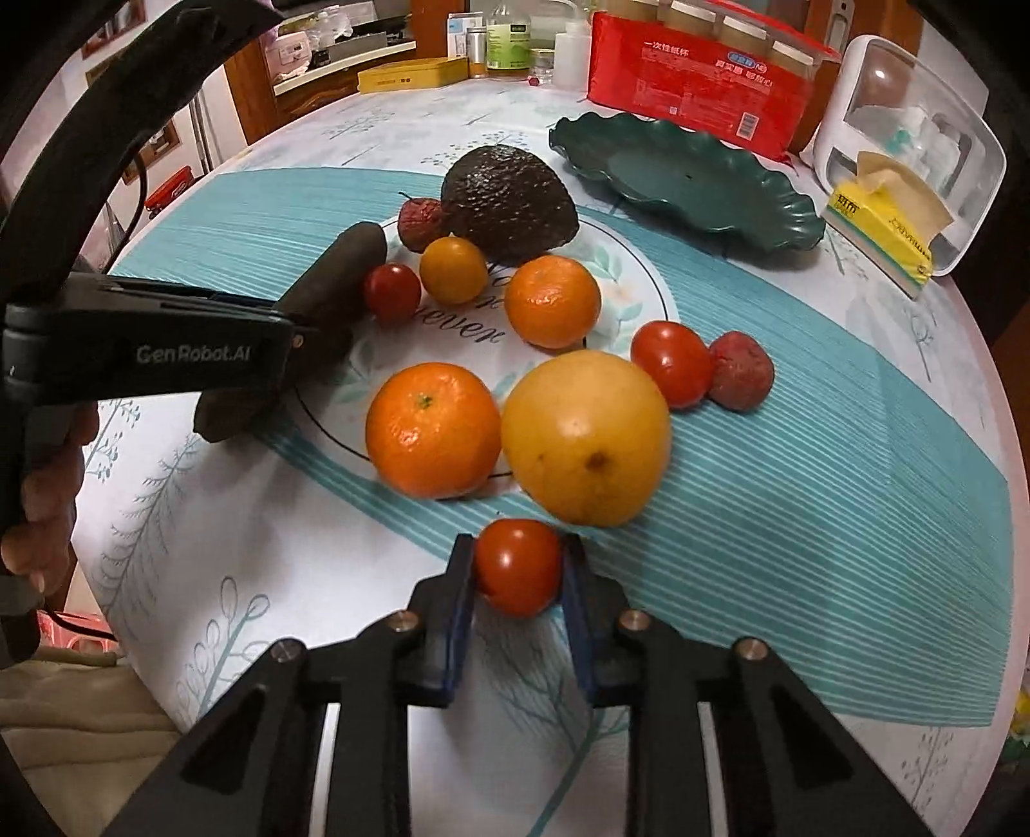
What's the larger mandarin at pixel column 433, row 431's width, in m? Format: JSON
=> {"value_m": 0.043}
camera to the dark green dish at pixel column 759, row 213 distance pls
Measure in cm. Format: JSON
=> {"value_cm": 23.6}
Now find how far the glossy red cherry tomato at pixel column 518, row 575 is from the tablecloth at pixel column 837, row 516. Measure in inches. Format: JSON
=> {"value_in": 5.9}
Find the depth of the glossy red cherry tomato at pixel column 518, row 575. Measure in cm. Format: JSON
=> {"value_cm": 10.5}
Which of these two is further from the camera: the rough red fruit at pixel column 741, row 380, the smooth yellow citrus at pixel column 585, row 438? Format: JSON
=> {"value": "rough red fruit"}
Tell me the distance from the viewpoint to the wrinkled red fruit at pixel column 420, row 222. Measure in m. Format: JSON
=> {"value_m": 0.183}
